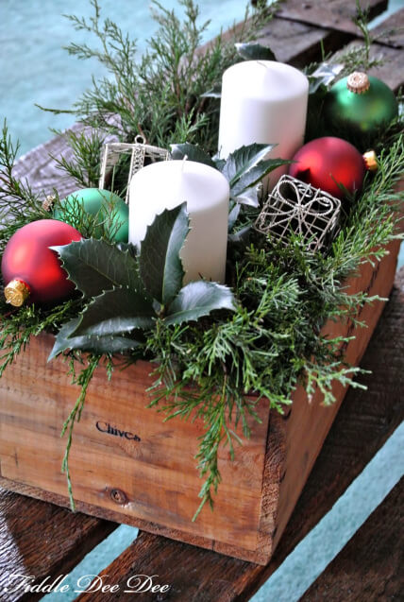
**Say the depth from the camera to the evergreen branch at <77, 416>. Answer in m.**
I'd estimate 0.931 meters.

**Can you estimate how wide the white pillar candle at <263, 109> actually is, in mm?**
Maybe 72 millimeters.

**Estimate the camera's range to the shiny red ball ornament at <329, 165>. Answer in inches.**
Roughly 39.9 inches from the viewpoint.

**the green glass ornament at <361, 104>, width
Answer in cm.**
About 6.6 centimeters across.

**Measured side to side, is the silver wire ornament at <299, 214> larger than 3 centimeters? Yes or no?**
Yes

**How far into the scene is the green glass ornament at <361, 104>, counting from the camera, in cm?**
110.0 centimeters from the camera.

